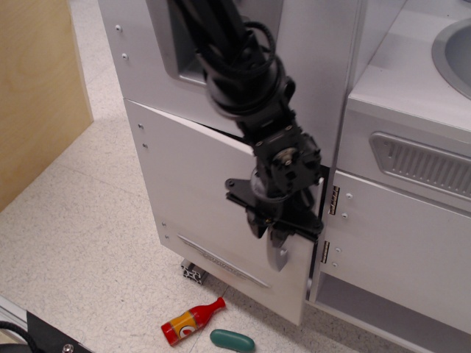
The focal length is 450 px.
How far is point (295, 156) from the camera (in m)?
0.317
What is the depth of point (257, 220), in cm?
43.4
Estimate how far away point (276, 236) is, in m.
0.441
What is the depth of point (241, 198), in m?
0.426
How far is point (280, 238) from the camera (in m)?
0.440
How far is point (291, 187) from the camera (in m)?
0.356
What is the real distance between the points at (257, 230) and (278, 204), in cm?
7.5
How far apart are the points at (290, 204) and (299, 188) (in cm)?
6.0
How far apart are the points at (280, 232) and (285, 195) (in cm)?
6.7
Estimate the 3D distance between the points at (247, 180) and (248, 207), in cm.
2.7
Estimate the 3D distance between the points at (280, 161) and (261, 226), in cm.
15.6
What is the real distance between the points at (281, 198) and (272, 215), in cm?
4.4
